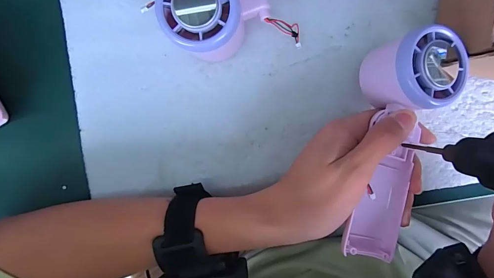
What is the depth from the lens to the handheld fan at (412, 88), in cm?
21.6
